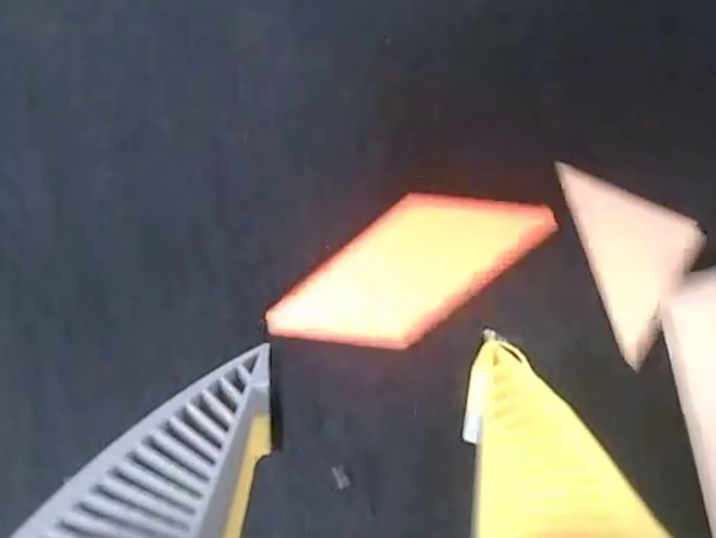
Please verify whether the lens is less than 30 cm from the spot at 453,93.
1. No
2. Yes

2.

Please verify whether the lens is less than 20 cm from the spot at 126,537.
1. Yes
2. No

1.

Please verify whether the lens is less than 30 cm from the spot at 291,522.
1. No
2. Yes

2.

Please verify whether the lens is less than 30 cm from the spot at 607,220.
1. No
2. Yes

2.

